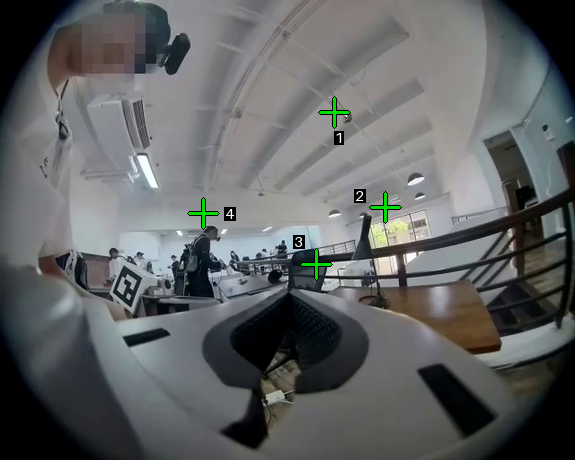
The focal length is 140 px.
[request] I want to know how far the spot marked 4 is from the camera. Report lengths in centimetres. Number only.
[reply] 413
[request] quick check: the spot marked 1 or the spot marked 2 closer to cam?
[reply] spot marked 1
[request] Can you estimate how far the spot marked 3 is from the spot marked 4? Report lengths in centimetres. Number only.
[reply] 429
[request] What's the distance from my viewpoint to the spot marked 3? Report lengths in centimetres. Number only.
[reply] 136
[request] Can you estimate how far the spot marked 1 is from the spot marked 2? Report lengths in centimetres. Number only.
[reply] 570
